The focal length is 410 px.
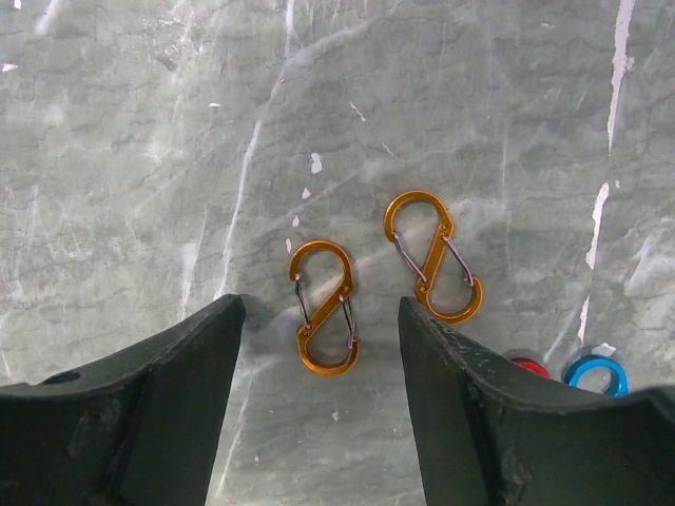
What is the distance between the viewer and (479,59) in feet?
0.445

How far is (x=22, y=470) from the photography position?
54 mm

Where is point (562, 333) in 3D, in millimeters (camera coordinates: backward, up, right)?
(-155, -29, 85)

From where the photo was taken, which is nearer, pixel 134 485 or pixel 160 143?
pixel 134 485

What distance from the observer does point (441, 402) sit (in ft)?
0.294

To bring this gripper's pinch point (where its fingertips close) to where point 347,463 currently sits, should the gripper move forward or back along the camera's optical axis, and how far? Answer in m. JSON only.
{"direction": "forward", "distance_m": 0.019}

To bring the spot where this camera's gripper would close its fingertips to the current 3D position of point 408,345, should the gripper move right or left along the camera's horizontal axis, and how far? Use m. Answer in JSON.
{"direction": "right", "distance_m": 0.022}

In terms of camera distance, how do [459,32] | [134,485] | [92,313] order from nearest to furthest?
1. [134,485]
2. [459,32]
3. [92,313]

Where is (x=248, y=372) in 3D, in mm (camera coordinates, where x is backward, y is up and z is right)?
(-160, -45, -34)

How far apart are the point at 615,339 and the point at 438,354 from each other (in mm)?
105

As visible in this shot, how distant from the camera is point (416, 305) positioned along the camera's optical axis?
129 millimetres

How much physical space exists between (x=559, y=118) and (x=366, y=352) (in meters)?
0.107

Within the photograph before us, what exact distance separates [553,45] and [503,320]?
96 millimetres

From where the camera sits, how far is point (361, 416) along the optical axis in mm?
164

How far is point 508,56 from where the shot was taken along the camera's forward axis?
0.135 meters

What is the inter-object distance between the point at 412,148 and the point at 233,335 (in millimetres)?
89

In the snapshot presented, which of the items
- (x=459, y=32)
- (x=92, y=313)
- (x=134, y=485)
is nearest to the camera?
(x=134, y=485)

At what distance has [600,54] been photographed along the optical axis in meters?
0.135

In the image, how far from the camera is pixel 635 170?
14.2 centimetres

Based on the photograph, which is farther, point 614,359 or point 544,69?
point 614,359

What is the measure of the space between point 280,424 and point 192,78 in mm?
133

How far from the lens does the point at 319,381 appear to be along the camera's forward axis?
161 millimetres

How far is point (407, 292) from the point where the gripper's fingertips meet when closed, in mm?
26

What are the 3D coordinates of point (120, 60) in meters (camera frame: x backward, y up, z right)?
(-0.138, 0.066, -0.073)

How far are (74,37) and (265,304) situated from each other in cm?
11.1

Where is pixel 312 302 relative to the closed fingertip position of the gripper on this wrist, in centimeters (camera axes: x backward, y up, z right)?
(-0.5, 0.2, -1.0)
